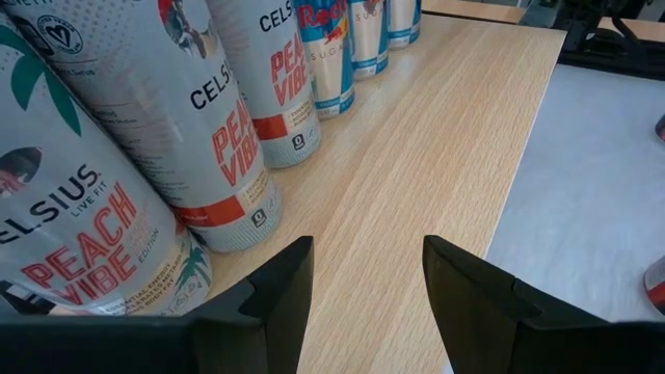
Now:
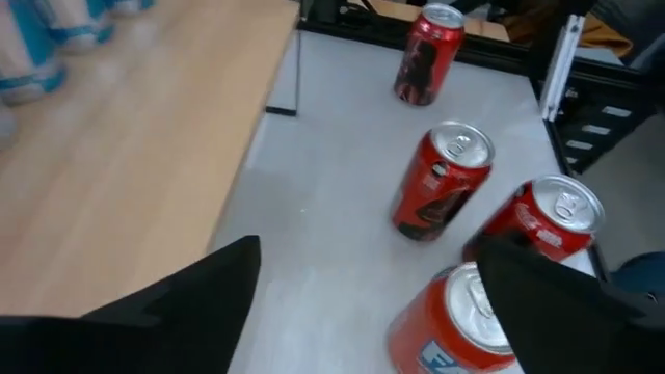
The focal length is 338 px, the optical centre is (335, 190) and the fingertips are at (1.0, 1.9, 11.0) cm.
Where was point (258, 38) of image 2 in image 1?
[520, 70]
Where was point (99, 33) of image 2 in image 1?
[380, 63]
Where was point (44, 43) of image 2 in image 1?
[348, 73]
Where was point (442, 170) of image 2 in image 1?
out of view
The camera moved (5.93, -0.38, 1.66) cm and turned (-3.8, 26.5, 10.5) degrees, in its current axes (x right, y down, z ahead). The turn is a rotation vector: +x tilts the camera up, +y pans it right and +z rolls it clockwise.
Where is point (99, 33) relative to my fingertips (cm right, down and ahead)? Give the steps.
In image 1: (380, 63)
Lens distortion: small
Without the rotation = (380, 63) rotated by (3.8, -26.5, -10.5) degrees = (189, 36)
Disparity in x = 189 - 99 = 90 px
Pixels from centre = 189 - 335 = -146 px
Depth = (focal length * move right - pixels from centre * move ahead) / disparity = (338 * 5.93 - (-146) * 1.66) / 90 = (2004.34 - (-242.36)) / 90 = 2246.7 / 90 = 25.0 cm
Right of the camera ~ -17.8 cm
Down from the camera ~ -11.7 cm
From the fingertips = (right, down, depth) - fingertips = (-17.8, -11.7, 25.0) - (1.0, 1.9, 11.0) = (-18.8, -13.6, 14.0) cm
Would the fingertips close on that exact spot? no
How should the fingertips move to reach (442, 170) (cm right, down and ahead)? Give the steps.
In image 1: out of view, so can't triangulate
Depth ~ 26.8 cm
Right of the camera = (x - centre x) * depth / focal length = (442 - 335) * 26.8 / 338 = 8.5 cm
Down from the camera = (y - centre y) * depth / focal length = (170 - 190) * 26.8 / 338 = -1.6 cm
From the fingertips = (right, down, depth) - fingertips = (8.5, -1.6, 26.8) - (1.0, 1.9, 11.0) = (7.5, -3.5, 15.8) cm
Would the fingertips close on that exact spot? no
